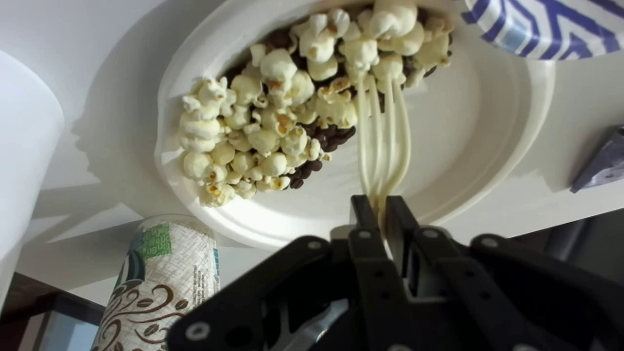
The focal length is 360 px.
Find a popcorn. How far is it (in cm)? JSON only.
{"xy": [263, 141], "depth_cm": 18.0}
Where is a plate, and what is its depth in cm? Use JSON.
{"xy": [467, 161], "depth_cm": 24.3}
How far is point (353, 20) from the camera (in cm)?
14.9
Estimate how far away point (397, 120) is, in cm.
18.3
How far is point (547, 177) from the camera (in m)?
0.285
